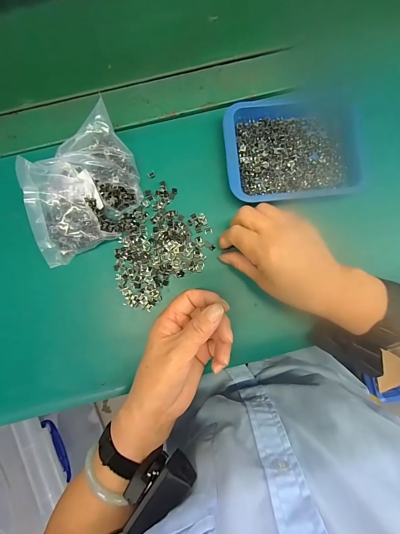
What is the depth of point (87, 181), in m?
0.24
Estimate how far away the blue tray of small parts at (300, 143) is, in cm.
30.8
